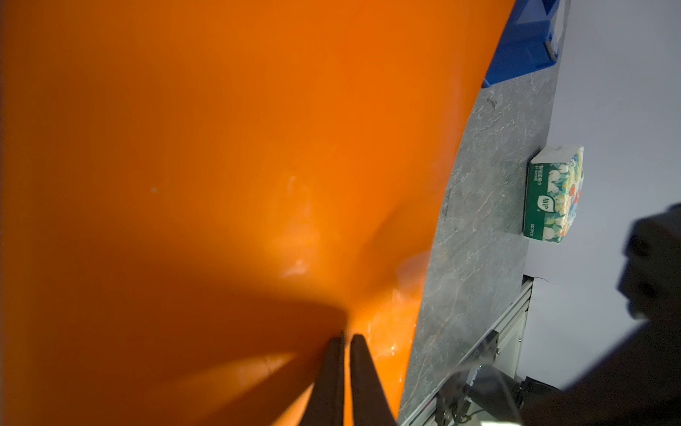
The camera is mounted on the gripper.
the point at (229, 334) depth (from camera) (metres): 0.07
the point at (374, 90) distance from viewpoint (metres): 0.07
the point at (542, 81) depth (from camera) (metres): 0.40
the point at (466, 416) distance to camera (metres): 0.40
larger camera distance the point at (630, 25) or the point at (264, 326): point at (630, 25)
